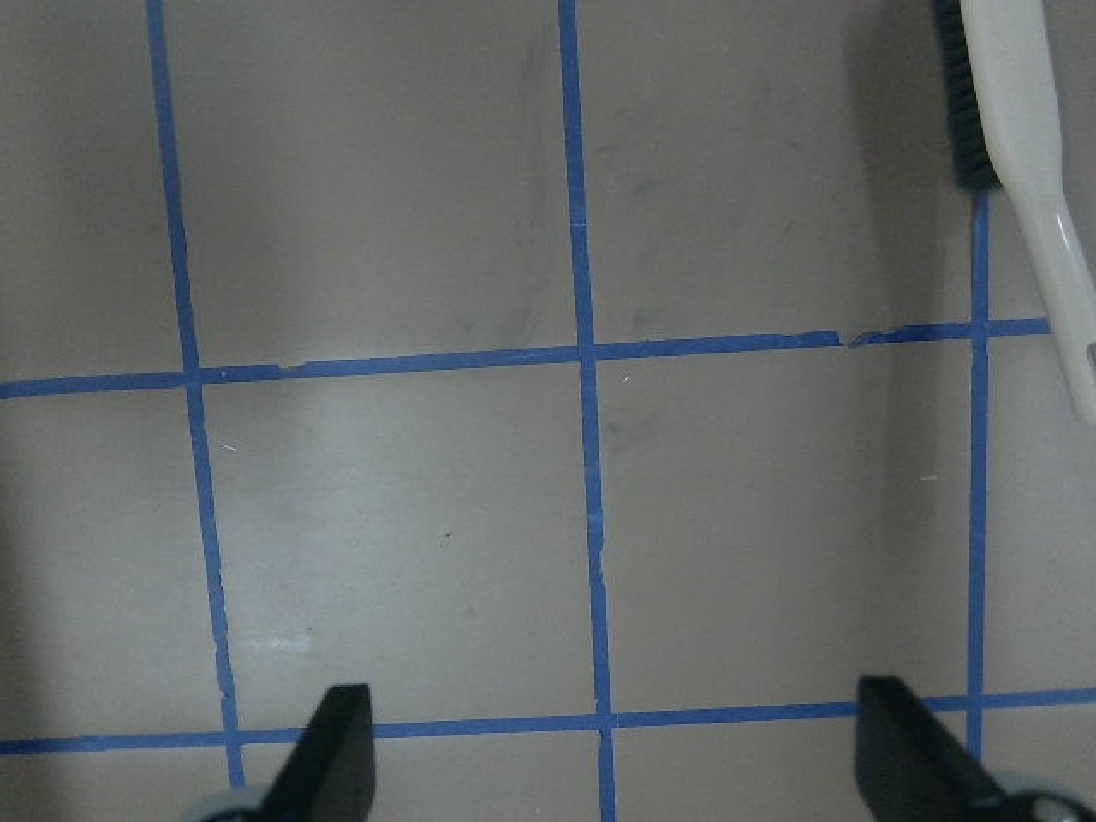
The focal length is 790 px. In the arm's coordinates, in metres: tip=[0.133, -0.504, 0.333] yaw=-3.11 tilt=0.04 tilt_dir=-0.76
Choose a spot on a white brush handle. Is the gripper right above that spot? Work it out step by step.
White brush handle: pixel (1006, 29)
Where the gripper would land: (588, 469)
Offset right in the image ~ 0.218 m
Offset up in the image ~ 0.235 m
Image right, in the arm's axes = (cos(yaw), sin(yaw)) = (cos(-3.11), sin(-3.11)) = (-1.000, -0.032)
Image up, in the arm's axes = (-sin(yaw), cos(yaw)) = (0.032, -1.000)
Move = offset right * image right + offset up * image up = 0.218 * (-1.000, -0.032) + 0.235 * (0.032, -1.000) = (-0.210, -0.242) m
New position = tip + move = (0.133, -0.504) + (-0.210, -0.242) = (-0.077, -0.746) m
Length of the move = sqrt((-0.210)**2 + (-0.242)**2) = 0.320 m
Lined up (within 0.02 m)? 0.320 >= 0.02, so no
